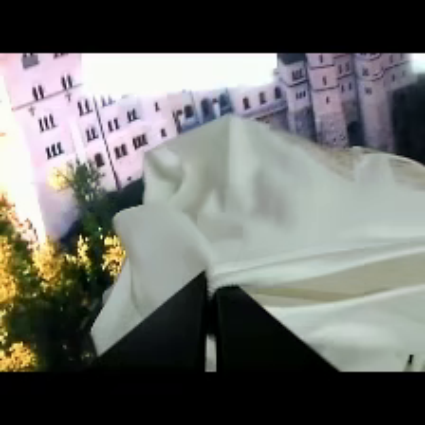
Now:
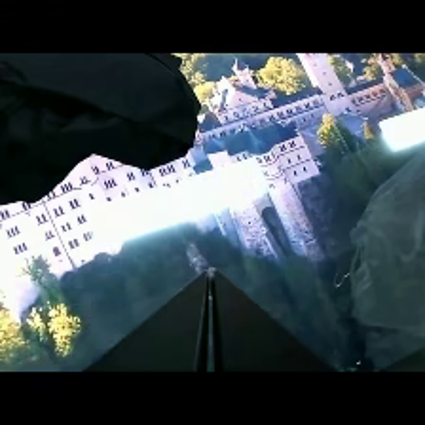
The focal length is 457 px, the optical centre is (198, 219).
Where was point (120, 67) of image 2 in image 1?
out of view
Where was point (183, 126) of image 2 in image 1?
out of view
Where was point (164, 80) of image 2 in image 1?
out of view
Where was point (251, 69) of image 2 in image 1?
out of view
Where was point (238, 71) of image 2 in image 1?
out of view
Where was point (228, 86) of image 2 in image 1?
out of view
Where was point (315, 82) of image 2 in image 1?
out of view
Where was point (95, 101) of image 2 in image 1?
out of view
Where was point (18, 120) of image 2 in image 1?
out of view
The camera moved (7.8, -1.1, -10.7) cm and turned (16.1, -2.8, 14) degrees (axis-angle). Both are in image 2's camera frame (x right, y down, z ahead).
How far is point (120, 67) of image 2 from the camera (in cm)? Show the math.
In image 1: out of view, so can't triangulate
Depth by eye ~ 51.7 cm
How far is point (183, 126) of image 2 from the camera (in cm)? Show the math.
In image 1: out of view, so can't triangulate
Depth by eye ~ 56.3 cm
